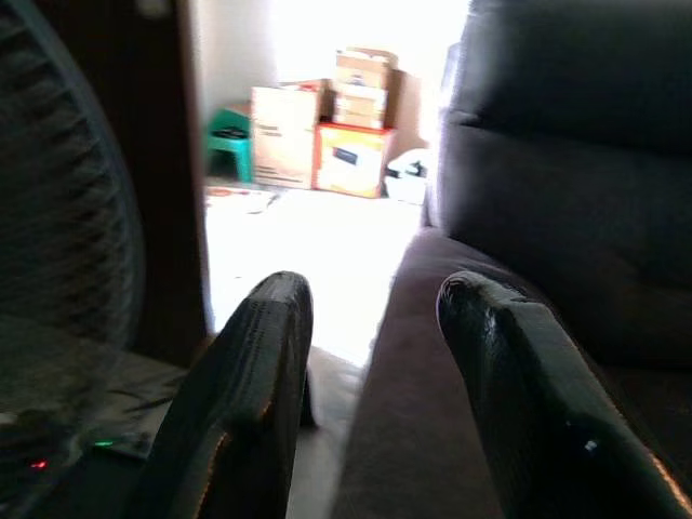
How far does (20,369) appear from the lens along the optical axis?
0.218m

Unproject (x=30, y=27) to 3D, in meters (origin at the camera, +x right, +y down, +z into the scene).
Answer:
(-0.128, -0.092, 0.172)

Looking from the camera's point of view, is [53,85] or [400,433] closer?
[53,85]

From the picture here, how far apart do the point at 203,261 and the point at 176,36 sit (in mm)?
465

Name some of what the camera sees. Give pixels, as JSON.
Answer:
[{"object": "green stool", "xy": [228, 142]}]

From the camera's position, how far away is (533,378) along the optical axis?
62 mm

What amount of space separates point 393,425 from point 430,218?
19.30 inches

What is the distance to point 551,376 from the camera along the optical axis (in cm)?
6.1

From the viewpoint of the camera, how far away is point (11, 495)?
211 millimetres

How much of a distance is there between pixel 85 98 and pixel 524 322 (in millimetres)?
209

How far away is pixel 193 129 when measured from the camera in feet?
2.914

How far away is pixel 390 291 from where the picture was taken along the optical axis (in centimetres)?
60.3

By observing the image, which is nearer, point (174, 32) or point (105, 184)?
point (105, 184)

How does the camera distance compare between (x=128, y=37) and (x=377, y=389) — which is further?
(x=128, y=37)

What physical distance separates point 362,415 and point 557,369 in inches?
13.14

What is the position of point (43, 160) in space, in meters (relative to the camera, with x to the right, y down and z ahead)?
(-0.138, -0.044, 0.193)

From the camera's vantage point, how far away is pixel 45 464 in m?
0.219

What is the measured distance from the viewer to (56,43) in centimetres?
18.2
